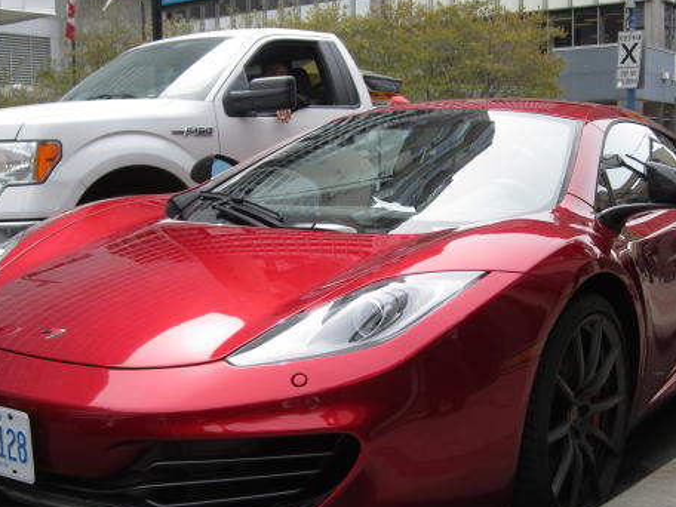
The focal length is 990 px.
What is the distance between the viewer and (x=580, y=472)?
9.18ft

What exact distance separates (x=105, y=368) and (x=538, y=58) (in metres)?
28.5

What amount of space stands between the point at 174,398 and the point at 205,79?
4355 mm

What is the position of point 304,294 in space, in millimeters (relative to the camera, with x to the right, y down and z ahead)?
(-85, 105, 2538)

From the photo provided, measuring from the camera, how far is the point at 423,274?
2.50m

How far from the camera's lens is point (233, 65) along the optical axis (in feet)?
21.1

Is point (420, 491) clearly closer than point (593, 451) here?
Yes

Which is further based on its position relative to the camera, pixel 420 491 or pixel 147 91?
pixel 147 91

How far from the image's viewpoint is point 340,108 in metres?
6.89

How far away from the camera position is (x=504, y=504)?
2512 mm

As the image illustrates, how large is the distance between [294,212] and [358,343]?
1.09 m

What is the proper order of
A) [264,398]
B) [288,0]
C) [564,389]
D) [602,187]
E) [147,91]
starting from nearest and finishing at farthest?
[264,398], [564,389], [602,187], [147,91], [288,0]

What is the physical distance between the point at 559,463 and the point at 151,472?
1137 millimetres

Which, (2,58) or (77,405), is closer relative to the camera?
(77,405)

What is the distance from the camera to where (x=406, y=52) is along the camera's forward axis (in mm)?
27092

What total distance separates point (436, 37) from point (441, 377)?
26.1 metres

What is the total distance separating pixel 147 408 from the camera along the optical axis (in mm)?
2210

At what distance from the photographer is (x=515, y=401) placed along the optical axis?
96.9 inches

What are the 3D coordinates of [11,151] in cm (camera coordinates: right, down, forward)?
(-178, -55, 544)

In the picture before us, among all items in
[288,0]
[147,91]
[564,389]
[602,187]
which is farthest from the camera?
[288,0]

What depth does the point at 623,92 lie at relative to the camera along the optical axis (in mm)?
37402

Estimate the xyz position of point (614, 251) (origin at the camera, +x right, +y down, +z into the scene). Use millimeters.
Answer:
(852, -7, 3011)

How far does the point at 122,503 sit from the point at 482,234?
3.89 feet
